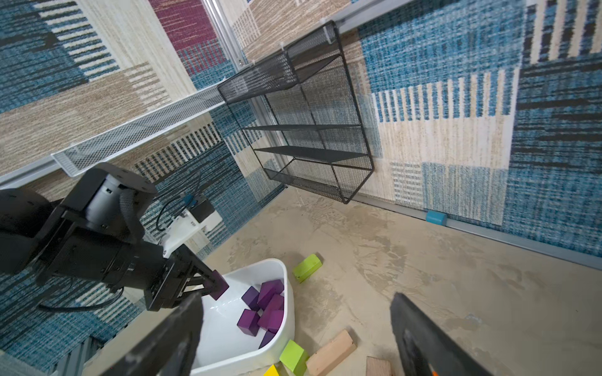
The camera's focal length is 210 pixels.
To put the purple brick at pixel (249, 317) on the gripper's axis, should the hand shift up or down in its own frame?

Down

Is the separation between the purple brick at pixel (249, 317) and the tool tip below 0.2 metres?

No

